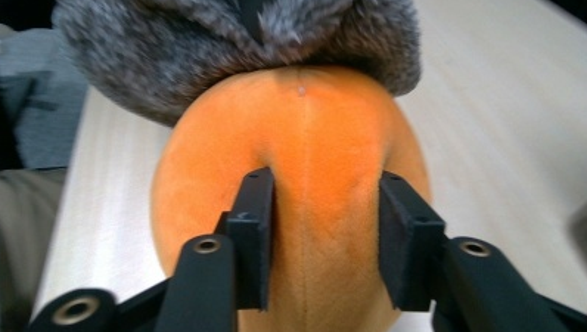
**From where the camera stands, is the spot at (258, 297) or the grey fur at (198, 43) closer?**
the spot at (258, 297)

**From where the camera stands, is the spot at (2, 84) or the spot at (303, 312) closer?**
the spot at (303, 312)

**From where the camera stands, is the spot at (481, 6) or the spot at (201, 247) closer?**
the spot at (201, 247)

